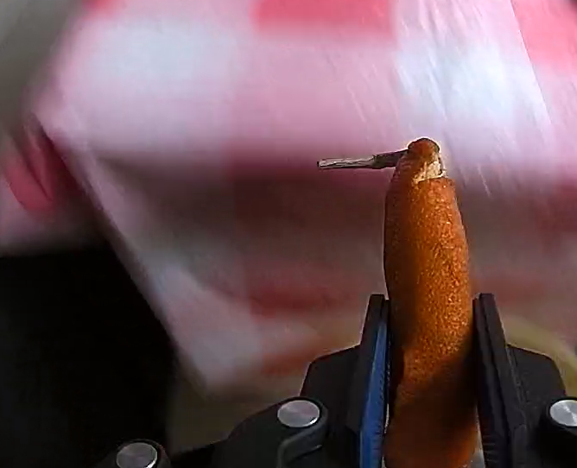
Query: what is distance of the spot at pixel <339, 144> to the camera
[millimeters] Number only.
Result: 175
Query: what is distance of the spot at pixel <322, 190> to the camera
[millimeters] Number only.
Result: 186
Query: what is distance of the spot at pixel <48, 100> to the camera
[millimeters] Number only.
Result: 190
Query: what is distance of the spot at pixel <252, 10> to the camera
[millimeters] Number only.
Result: 205
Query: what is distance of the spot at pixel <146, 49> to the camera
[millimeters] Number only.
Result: 191
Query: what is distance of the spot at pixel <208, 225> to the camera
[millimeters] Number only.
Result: 215
